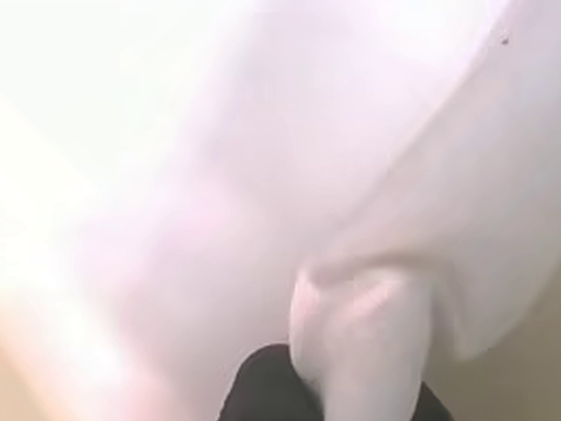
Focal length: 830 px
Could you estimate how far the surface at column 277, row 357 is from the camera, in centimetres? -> I'd estimate 7.1 centimetres.
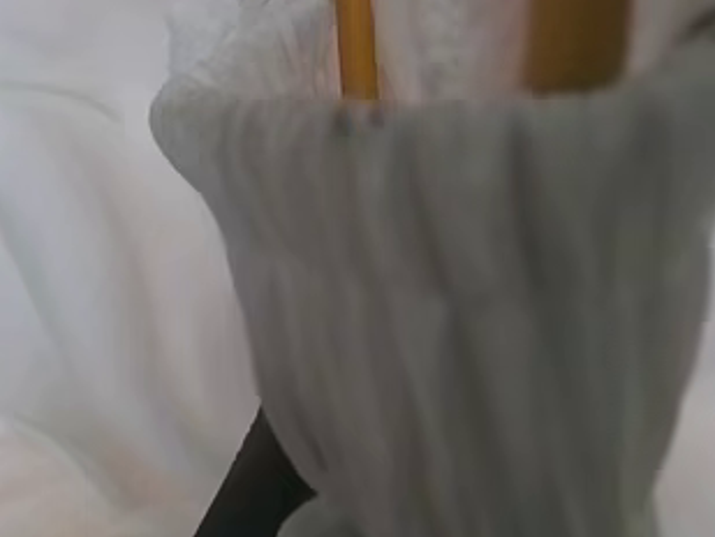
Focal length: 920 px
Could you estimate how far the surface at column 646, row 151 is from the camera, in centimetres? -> I'd estimate 10.3 centimetres.
